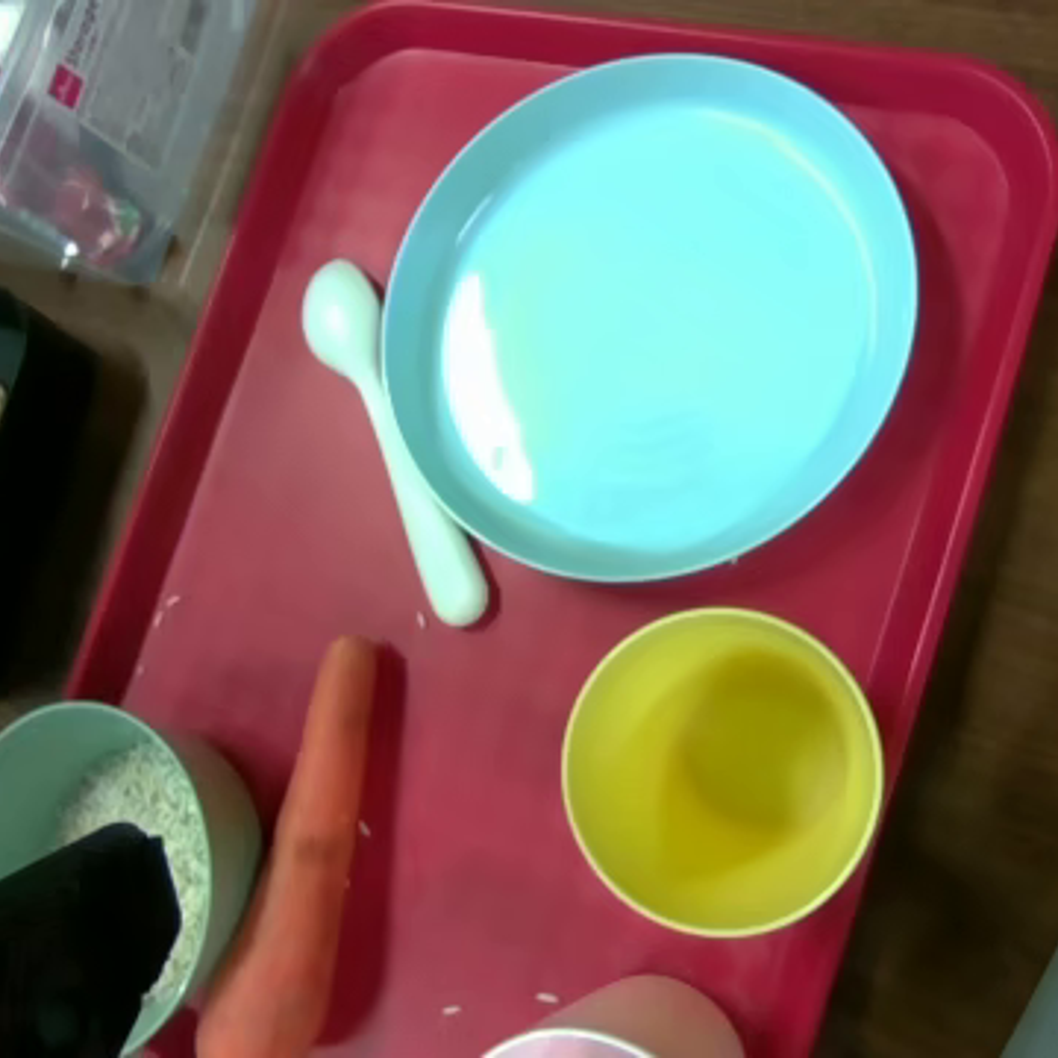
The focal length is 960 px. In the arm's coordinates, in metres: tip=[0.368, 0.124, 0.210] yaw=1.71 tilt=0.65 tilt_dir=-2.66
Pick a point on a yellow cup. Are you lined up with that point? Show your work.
Yellow cup: pixel (727, 768)
Spot straight below the gripper: (781, 761)
Error right in the image ~ -0.016 m
Error up in the image ~ -0.002 m
Image right, in the arm's axes = (cos(yaw), sin(yaw)) = (cos(1.71), sin(1.71)) = (-0.139, 0.990)
Image up, in the arm's axes = (-sin(yaw), cos(yaw)) = (-0.990, -0.139)
Move = error right * image right + error up * image up = -0.016 * (-0.139, 0.990) + (-0.002) * (-0.990, -0.139) = (0.004, -0.016) m
New position = tip + move = (0.368, 0.124) + (0.004, -0.016) = (0.372, 0.108) m
Length of the move = sqrt(0.004**2 + (-0.016)**2) = 0.016 m
Lined up (within 0.02 m)? 0.016 < 0.02, so yes
